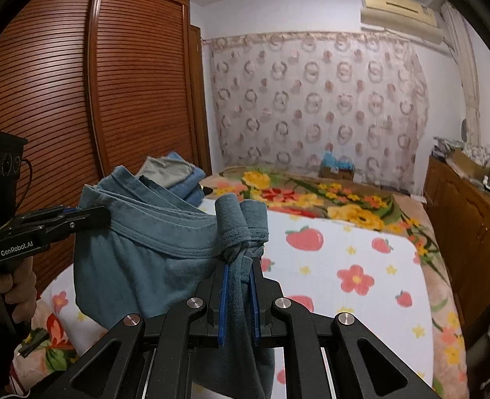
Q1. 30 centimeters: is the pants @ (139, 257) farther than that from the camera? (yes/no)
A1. no

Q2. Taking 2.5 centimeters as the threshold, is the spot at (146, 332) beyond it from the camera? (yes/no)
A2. yes

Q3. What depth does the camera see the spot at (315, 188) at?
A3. The spot at (315, 188) sits about 131 centimeters away.

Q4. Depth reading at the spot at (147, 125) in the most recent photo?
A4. That's 100 centimeters.

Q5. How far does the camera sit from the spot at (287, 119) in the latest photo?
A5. I'd say 200 centimeters.

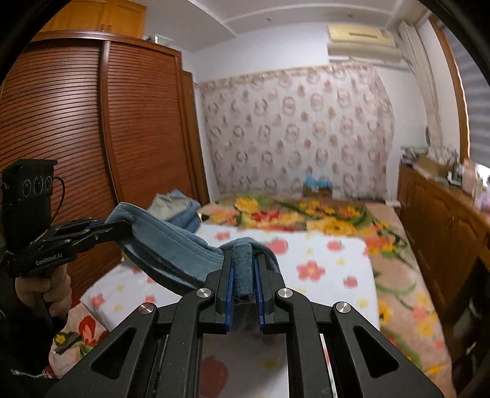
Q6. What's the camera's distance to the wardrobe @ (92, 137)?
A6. Somewhere near 70 centimeters.

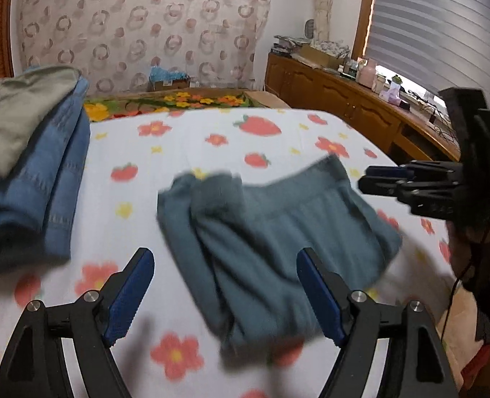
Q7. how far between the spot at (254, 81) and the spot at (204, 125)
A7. About 205 centimeters, straight-line.

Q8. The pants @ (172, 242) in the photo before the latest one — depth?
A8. I'd estimate 17 centimeters.

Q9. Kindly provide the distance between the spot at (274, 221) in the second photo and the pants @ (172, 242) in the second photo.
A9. Estimated: 114 centimeters.

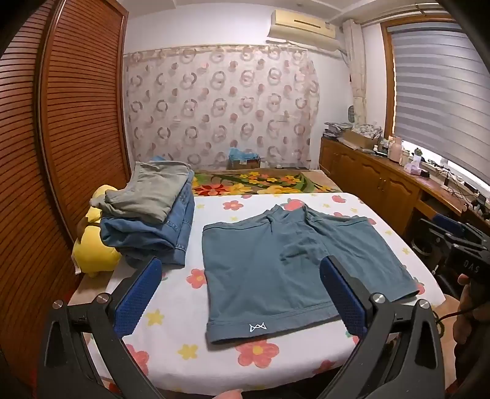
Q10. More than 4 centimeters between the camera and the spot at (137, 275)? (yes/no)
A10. yes

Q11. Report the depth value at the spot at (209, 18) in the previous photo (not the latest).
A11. Roughly 147 centimeters from the viewpoint.

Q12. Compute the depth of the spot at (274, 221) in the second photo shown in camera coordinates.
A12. About 127 centimeters from the camera.

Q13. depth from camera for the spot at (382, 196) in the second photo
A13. It's roughly 181 centimeters from the lens.

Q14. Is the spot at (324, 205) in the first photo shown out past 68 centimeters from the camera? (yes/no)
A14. yes

